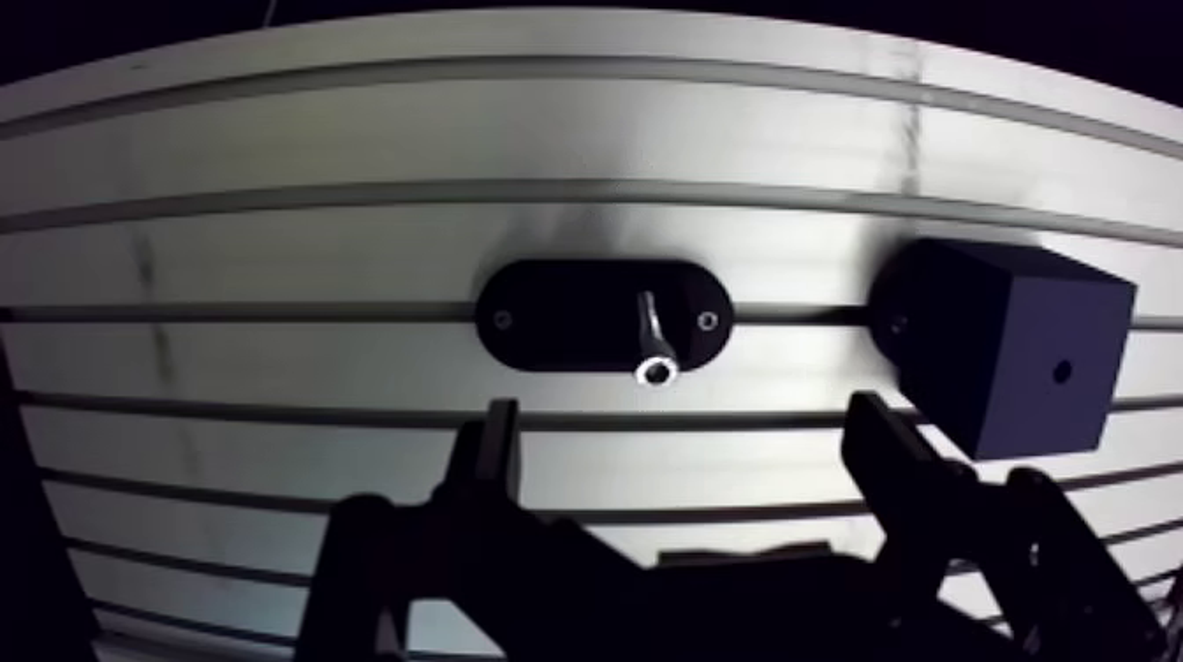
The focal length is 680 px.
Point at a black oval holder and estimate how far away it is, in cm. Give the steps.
Pixel: (546, 317)
Endpoints: (474, 322), (733, 322)
Size in the image = 733 - 474 = 259 px
Real size ≈ 10.4 cm
Distance from the camera = focal length · real size / size in the image = 680 · 10.4 / 259 = 27.3 cm
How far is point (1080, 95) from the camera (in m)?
0.242
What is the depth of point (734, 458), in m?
0.301
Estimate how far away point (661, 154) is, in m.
0.258
